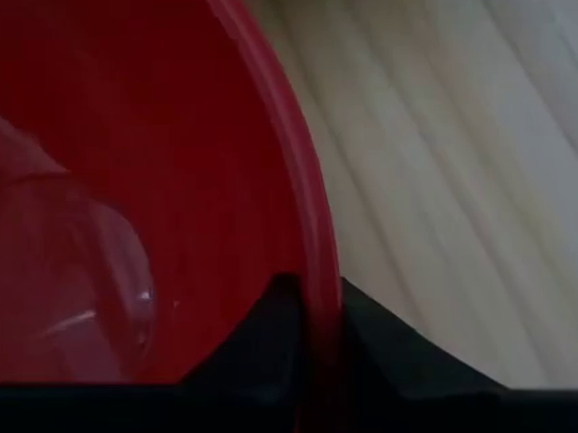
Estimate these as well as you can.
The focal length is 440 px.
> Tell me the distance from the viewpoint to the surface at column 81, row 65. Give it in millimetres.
139
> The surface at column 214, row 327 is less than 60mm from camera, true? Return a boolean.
False
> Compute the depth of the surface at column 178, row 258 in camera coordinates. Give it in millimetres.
144
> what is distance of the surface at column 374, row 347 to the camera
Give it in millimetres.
70
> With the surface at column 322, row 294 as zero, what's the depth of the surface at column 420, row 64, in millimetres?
118
